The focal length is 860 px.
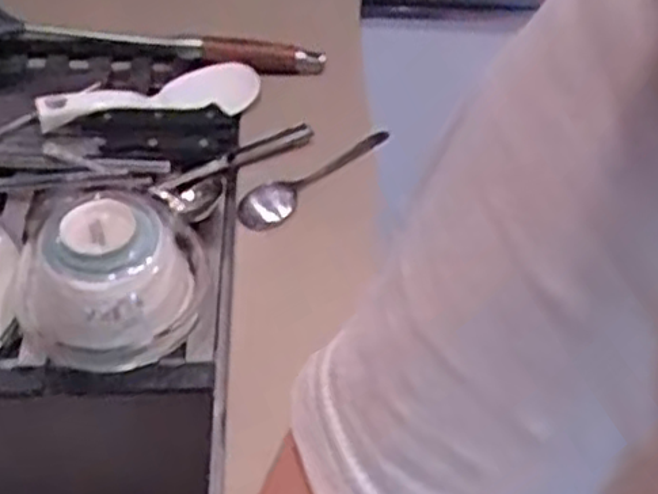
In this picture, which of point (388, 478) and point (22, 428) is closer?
point (388, 478)

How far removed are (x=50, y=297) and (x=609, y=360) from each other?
0.469m

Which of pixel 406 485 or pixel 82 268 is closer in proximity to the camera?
pixel 406 485

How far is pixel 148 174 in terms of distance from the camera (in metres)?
0.696

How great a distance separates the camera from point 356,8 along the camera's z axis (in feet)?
3.191

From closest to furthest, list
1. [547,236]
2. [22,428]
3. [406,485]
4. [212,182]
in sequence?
[547,236] < [406,485] < [22,428] < [212,182]

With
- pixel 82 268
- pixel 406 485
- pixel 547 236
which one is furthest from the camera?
pixel 82 268

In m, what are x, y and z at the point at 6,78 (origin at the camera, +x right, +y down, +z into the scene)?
(-0.275, -0.144, 0.734)

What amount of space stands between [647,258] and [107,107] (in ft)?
2.033

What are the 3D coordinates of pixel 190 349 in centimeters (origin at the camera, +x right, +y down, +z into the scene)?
(-9.8, 7.3, 61.3)

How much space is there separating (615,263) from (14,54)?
2.164ft

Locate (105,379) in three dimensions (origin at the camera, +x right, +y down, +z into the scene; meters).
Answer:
(-0.151, 0.089, 0.583)

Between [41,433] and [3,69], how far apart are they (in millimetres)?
304

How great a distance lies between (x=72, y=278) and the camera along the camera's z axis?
573 mm

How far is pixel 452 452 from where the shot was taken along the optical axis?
210 millimetres

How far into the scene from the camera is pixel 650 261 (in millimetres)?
172

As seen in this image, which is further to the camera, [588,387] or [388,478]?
[388,478]

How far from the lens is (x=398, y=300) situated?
8.35 inches

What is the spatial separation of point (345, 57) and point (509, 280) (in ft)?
2.221

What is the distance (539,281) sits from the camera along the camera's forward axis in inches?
7.26

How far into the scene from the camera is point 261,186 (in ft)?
2.328

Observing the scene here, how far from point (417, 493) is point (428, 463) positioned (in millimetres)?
10

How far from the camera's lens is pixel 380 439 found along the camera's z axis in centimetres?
22.0
